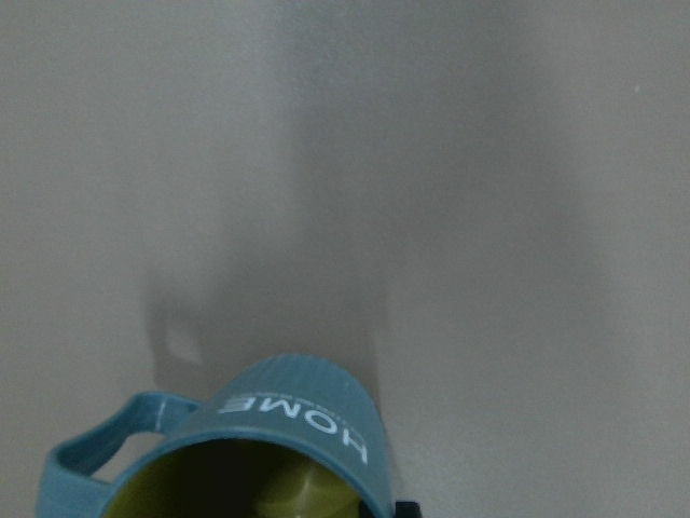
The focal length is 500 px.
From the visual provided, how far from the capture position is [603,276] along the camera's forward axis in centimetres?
21.6

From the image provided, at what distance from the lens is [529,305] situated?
0.716 feet

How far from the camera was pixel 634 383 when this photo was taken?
0.217 metres

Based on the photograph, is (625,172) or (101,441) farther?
(625,172)

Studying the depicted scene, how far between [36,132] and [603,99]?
0.831 ft

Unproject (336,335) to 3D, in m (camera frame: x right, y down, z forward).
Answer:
(-0.004, 0.035, 0.225)

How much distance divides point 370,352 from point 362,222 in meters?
0.058

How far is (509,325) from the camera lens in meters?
0.219

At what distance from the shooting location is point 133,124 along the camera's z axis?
226 millimetres

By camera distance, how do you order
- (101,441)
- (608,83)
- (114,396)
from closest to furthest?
(101,441) → (608,83) → (114,396)

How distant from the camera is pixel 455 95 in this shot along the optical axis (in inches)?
8.51

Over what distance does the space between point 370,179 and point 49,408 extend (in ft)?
0.608

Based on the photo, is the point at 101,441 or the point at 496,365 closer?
the point at 101,441

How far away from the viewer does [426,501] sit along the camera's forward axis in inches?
8.86

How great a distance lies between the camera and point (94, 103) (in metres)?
0.227

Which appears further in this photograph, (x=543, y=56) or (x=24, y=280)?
(x=24, y=280)

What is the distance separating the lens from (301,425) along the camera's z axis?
134 mm

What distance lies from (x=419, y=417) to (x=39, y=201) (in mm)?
201

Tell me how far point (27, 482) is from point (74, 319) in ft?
0.274

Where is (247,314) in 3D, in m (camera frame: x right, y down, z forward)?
(-0.045, 0.026, 0.227)

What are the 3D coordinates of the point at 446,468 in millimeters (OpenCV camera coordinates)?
(45, 95, 224)

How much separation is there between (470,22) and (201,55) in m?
0.119

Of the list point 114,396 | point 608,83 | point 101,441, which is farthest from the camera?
point 114,396
